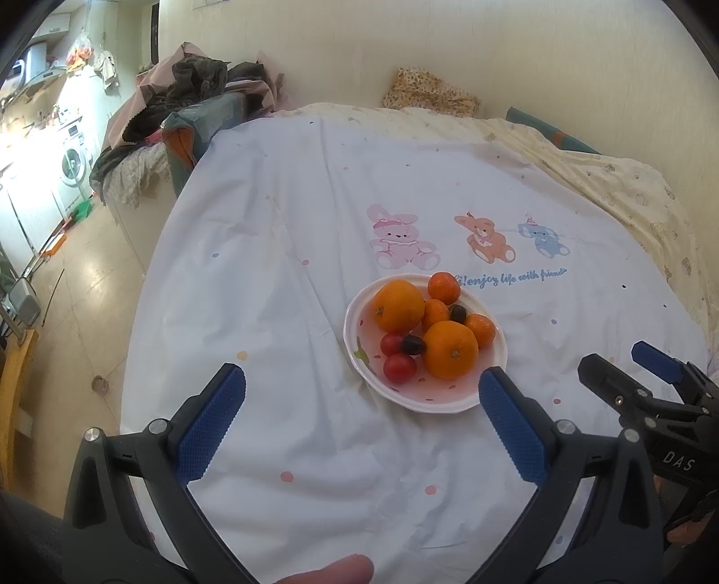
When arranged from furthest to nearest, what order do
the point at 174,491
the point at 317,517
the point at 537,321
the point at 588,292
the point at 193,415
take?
the point at 588,292
the point at 537,321
the point at 317,517
the point at 193,415
the point at 174,491

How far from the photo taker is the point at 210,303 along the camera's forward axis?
293 mm

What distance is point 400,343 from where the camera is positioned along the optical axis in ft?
0.932

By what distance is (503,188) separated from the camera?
25.22 inches

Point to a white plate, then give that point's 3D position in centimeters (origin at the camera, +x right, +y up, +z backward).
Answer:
(454, 400), at (9.8, -11.7, -26.1)

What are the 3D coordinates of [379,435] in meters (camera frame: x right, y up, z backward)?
(0.017, -0.137, -0.232)

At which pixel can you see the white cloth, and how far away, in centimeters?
(279, 234), 40.4 centimeters

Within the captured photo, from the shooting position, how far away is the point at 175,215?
345mm

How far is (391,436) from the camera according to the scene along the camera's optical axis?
233 millimetres

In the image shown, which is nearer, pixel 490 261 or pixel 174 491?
pixel 174 491

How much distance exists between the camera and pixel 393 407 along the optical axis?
0.254 meters

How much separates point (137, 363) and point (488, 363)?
16.42 inches

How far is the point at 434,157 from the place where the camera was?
0.731 metres

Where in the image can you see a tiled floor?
(77, 292)

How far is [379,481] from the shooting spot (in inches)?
7.84

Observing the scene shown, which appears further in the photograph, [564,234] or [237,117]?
[237,117]

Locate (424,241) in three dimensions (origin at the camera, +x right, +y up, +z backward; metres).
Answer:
(0.107, 0.079, -0.454)

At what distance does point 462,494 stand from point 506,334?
21.4 cm

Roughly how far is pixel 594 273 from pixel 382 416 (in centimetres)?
52.6

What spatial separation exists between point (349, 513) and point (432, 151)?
88.6 cm
